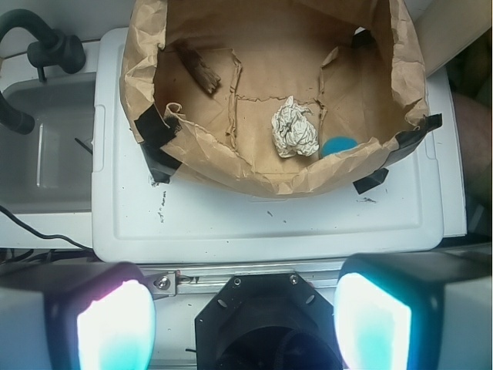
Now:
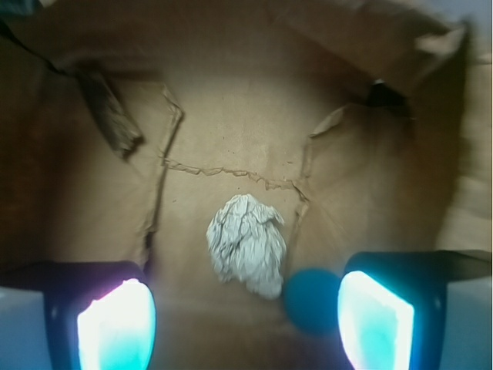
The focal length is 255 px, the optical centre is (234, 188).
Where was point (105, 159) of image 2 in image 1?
[198, 98]
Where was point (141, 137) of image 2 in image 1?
[219, 82]
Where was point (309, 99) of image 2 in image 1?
[316, 49]
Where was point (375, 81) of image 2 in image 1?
[355, 32]
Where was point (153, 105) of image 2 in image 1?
[223, 63]
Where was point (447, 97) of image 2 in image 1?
[383, 20]
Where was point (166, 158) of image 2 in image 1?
[236, 93]
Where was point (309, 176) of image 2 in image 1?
[323, 92]
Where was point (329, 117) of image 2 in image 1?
[330, 54]
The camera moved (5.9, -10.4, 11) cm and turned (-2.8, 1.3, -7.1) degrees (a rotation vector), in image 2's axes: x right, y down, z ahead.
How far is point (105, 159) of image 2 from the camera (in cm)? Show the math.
In image 1: (198, 98)
Lens distortion: small
Without the rotation = (198, 98) rotated by (2.8, -1.3, 7.1) degrees = (204, 79)
Shift in x = 204 - 105 = 99 px
Pixels from centre = 204 - 234 = -30 px
Depth = (focal length · move right - pixels from centre · move ahead) / shift = (255 · 5.9 - (-30) · 11) / 99 = (1504.5 - (-330)) / 99 = 1834.5 / 99 = 18.5 cm
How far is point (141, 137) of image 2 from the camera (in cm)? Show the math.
In image 1: (219, 82)
Lens distortion: small
Without the rotation = (219, 82) rotated by (2.8, -1.3, 7.1) degrees = (227, 66)
Shift in x = 227 - 141 = 86 px
Pixels from centre = 227 - 234 = -7 px
Depth = (focal length · move right - pixels from centre · move ahead) / shift = (255 · 5.9 - (-7) · 11) / 86 = (1504.5 - (-77)) / 86 = 1581.5 / 86 = 18.4 cm
